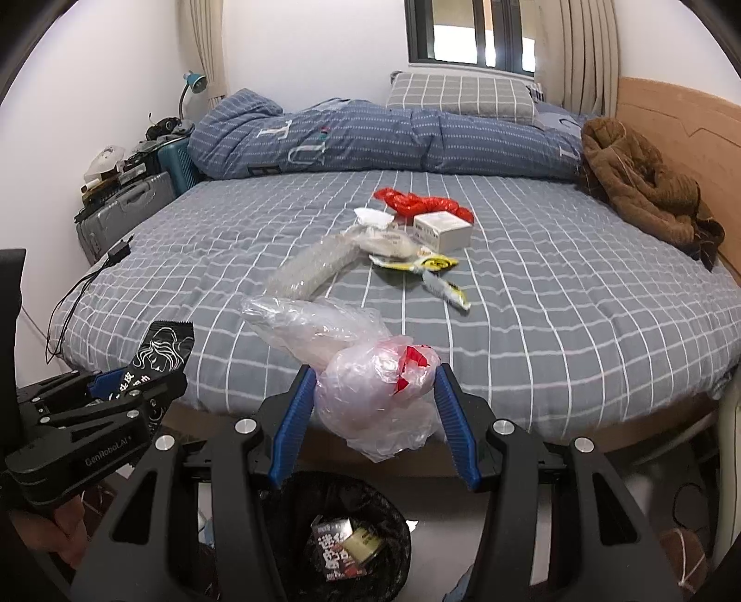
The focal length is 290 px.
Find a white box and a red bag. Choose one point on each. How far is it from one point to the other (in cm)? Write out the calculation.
White box: pixel (438, 230), depth: about 41.6 cm
Red bag: pixel (410, 205), depth: about 52.3 cm
Offset across the image: about 8.2 cm
Depth offset = 52.3 - 41.6 = 10.7 cm
Total distance = sqrt(offset across the image^2 + depth offset^2) = sqrt(8.2^2 + 10.7^2) = 13.5 cm
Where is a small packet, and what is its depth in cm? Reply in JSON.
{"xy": [436, 260], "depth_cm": 41.7}
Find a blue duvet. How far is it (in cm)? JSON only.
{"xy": [245, 139], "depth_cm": 94.4}
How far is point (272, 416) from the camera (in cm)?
8.1
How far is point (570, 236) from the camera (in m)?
0.486
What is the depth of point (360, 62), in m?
1.019
